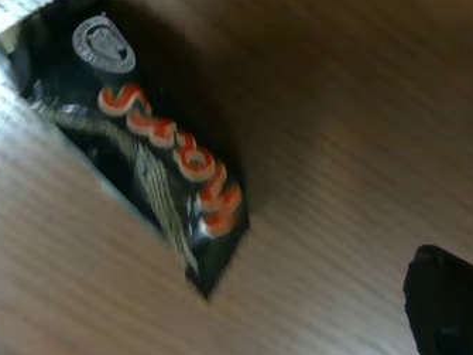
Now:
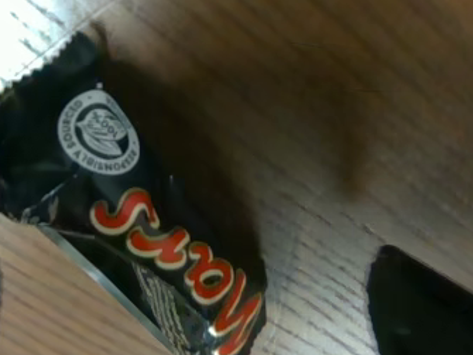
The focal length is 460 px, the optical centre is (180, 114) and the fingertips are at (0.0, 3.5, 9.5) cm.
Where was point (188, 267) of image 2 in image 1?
[176, 147]
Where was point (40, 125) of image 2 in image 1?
[57, 41]
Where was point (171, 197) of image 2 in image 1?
[161, 100]
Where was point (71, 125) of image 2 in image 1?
[83, 36]
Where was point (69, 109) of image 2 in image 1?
[81, 27]
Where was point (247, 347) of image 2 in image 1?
[234, 236]
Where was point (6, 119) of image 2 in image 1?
[33, 34]
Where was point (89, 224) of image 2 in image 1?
[98, 104]
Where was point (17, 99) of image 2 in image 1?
[41, 21]
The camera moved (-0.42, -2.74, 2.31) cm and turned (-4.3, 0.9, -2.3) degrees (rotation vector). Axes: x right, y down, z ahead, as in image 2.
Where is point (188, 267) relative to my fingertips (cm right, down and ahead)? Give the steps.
In image 1: (176, 147)
Lens distortion: small
With the camera's turn undone = (176, 147) rotated by (4.3, -0.9, 2.3) degrees = (168, 112)
Disparity in y = 112 - 267 = -155 px
Pixels from centre = 112 - 114 = -2 px
Depth = (focal length * move down - pixels from centre * move ahead) / disparity = (460 * (-2.74) - (-2) * 2.31) / (-155) = (-1260.4 - (-4.62)) / (-155) = -1255.78 / (-155) = 8.1 cm
Right of the camera = (x - centre x) * depth / focal length = (188 - 180) * 8.1 / 460 = 0.1 cm
Down from the camera = (y - centre y) * depth / focal length = (267 - 114) * 8.1 / 460 = 2.7 cm
From the fingertips = (right, down, depth) - fingertips = (0.1, 2.7, 8.1) - (0.0, 3.5, 9.5) = (0.1, -0.8, -1.4) cm
If I closed now, would that point be between the fingertips? maybe
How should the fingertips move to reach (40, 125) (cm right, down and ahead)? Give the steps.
In image 1: (57, 41)
Lens distortion: small
With the camera's turn undone = (57, 41) rotated by (4.3, -0.9, 2.3) degrees = (51, 0)
Disparity in y = 0 - 125 = -125 px
Pixels from centre = 0 - 114 = -114 px
Depth = (focal length * move down - pixels from centre * move ahead) / disparity = (460 * (-2.74) - (-114) * 2.31) / (-125) = (-1260.4 - (-263.34)) / (-125) = -997.06 / (-125) = 8.0 cm
Right of the camera = (x - centre x) * depth / focal length = (40 - 180) * 8.0 / 460 = -2.4 cm
Down from the camera = (y - centre y) * depth / focal length = (125 - 114) * 8.0 / 460 = 0.2 cm
From the fingertips = (right, down, depth) - fingertips = (-2.4, 0.2, 8.0) - (0.0, 3.5, 9.5) = (-2.4, -3.3, -1.5) cm
If I closed now, would that point be between the fingertips? no
